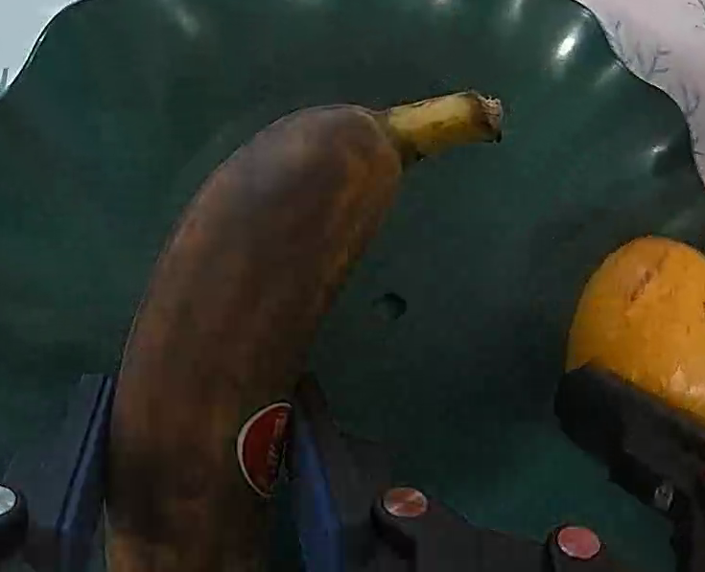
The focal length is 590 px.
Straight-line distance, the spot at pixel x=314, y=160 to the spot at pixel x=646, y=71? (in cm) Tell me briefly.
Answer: Around 19 cm.
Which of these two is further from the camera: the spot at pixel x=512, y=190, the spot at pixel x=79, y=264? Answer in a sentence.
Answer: The spot at pixel x=512, y=190 is deeper.
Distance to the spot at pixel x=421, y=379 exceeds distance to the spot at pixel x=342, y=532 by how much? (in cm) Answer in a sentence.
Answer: The spot at pixel x=421, y=379 is 8 cm farther back.
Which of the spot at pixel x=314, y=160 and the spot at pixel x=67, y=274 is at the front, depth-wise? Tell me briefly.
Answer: The spot at pixel x=314, y=160.
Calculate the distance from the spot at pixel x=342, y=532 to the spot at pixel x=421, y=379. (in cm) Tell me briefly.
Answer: Just about 8 cm.
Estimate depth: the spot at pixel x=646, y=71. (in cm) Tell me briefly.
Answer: 22 cm.
